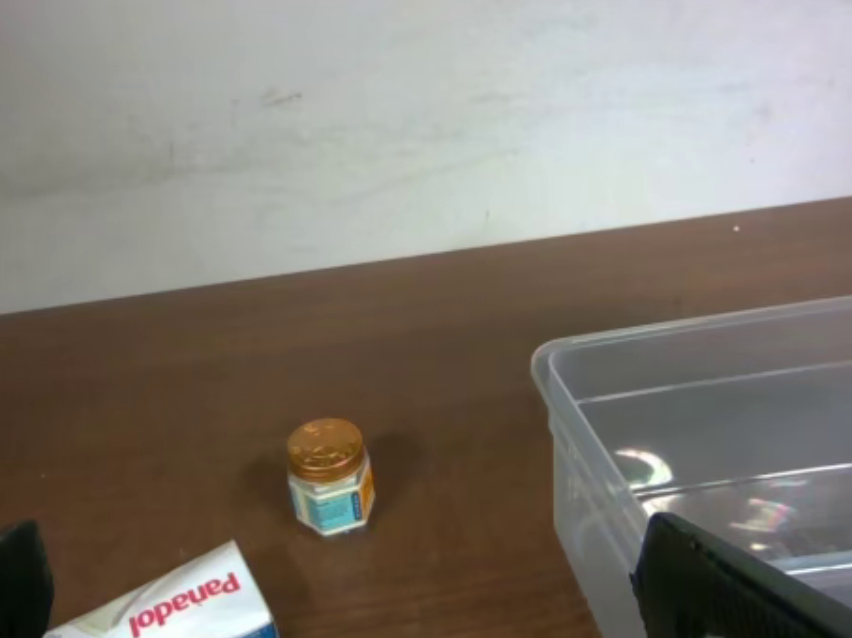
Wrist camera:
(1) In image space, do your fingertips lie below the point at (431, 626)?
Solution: No.
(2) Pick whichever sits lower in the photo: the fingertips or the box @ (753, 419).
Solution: In the photo, the fingertips appear lower than the box @ (753, 419).
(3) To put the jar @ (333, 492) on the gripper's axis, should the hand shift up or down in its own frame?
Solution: Move the gripper down.
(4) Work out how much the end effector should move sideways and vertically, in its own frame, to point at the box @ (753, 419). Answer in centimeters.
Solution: The gripper should go 19.9 cm right and 9.5 cm down.
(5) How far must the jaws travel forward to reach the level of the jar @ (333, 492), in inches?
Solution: It's 6.7 in.
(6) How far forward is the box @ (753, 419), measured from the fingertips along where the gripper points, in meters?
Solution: Close to 0.177 m.
